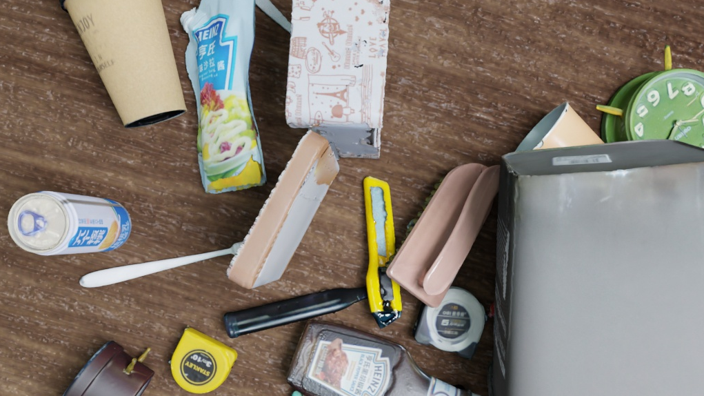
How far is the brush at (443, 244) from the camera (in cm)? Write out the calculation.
Opposite edges: (496, 165), (416, 298)
True span across the line of sight ≈ 14.8 cm
Span in pixels = √((496 - 416)² + (298 - 165)²) = 155 px
Focal length ≈ 630 px
Distance from the camera = focal length × true span / span in pixels = 630 × 14.8 / 155 = 60.2 cm
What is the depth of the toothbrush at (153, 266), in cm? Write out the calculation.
Opposite edges: (79, 282), (237, 250)
True span across the line of sight ≈ 16.2 cm
Span in pixels = √((237 - 79)² + (282 - 250)²) = 161 px
Distance from the camera = focal length × true span / span in pixels = 630 × 16.2 / 161 = 63.4 cm
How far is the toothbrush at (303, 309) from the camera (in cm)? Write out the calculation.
Opposite edges: (225, 326), (366, 291)
True span across the line of sight ≈ 14.5 cm
Span in pixels = √((366 - 225)² + (326 - 291)²) = 145 px
Distance from the camera = focal length × true span / span in pixels = 630 × 14.5 / 145 = 63.0 cm
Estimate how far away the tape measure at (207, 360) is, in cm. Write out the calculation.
Opposite edges: (174, 351), (227, 377)
True span across the line of sight ≈ 5.9 cm
Span in pixels = √((227 - 174)² + (377 - 351)²) = 59 px
Distance from the camera = focal length × true span / span in pixels = 630 × 5.9 / 59 = 63.0 cm
